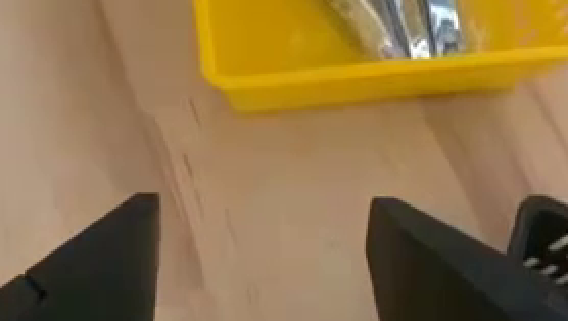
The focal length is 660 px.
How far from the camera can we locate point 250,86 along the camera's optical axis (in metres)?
0.22

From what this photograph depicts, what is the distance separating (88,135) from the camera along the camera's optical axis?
26.6 centimetres

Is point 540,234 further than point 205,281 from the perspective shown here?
No

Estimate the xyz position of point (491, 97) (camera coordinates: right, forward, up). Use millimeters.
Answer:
(88, 294, 28)

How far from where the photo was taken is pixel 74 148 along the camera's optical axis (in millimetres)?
264

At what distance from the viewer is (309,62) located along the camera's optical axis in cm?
28.6

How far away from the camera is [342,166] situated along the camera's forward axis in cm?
27.6

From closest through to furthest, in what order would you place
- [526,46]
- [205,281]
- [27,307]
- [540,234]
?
[27,307]
[540,234]
[205,281]
[526,46]

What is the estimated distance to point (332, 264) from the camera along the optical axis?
26.4 cm

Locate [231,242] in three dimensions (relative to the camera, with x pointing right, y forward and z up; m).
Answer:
(-0.021, 0.261, -0.031)

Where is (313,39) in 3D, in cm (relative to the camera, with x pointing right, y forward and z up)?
(1.2, 28.9, 5.3)

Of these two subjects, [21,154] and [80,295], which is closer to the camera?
[80,295]

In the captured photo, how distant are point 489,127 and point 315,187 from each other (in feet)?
0.26

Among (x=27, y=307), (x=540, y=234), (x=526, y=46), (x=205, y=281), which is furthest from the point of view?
(x=526, y=46)

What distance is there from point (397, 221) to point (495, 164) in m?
0.20

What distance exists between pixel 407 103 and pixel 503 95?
43 millimetres

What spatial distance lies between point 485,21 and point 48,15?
19.2 centimetres

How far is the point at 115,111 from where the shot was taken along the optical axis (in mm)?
270

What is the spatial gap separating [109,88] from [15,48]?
45mm

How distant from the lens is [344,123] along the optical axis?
28.2cm

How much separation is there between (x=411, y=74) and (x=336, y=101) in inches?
1.43

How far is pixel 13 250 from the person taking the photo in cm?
24.9
